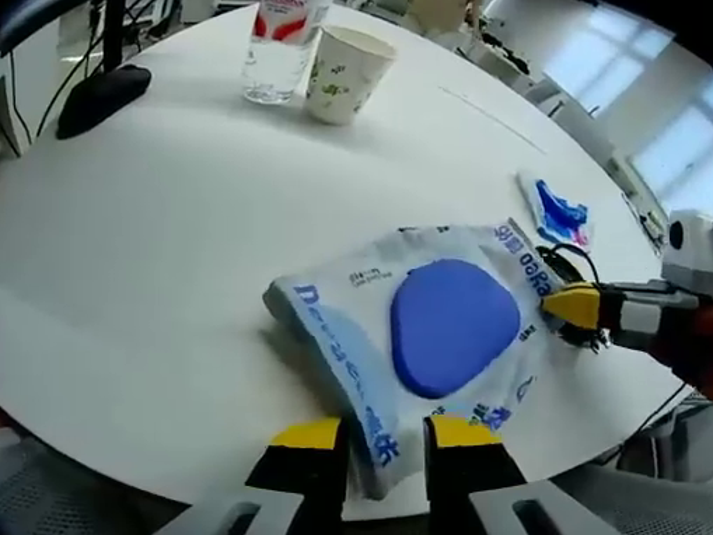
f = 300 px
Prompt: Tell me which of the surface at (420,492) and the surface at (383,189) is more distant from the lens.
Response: the surface at (383,189)

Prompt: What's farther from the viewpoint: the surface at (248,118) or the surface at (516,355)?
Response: the surface at (248,118)

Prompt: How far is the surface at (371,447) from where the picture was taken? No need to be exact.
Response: 108 mm

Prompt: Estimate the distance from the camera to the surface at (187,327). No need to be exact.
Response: 120 mm

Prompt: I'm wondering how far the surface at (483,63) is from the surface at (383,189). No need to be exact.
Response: 3497 mm

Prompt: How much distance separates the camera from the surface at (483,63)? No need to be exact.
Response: 2521 mm

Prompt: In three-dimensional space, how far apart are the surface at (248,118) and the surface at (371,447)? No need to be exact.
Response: 244 mm

